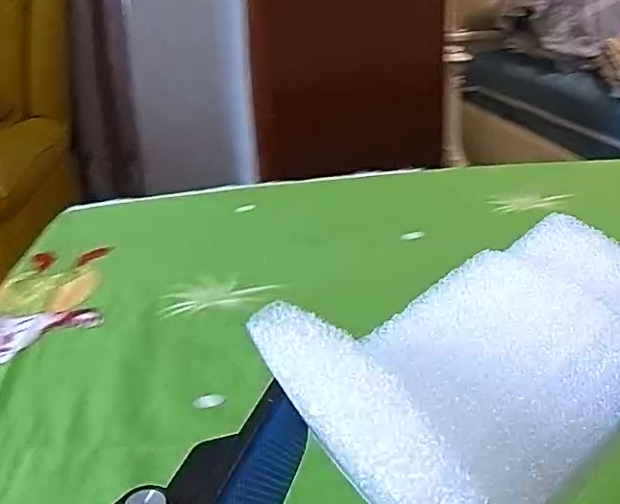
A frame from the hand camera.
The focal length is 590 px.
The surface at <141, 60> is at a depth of 4.9 feet.
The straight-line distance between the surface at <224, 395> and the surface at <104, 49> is 5.2 feet.
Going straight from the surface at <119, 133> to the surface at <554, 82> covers 4.2 feet.
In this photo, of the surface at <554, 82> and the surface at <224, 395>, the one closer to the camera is the surface at <224, 395>.
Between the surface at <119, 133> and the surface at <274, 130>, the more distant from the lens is the surface at <119, 133>.
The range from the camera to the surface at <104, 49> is 5.3 feet.
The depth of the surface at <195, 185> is 5.4 feet.
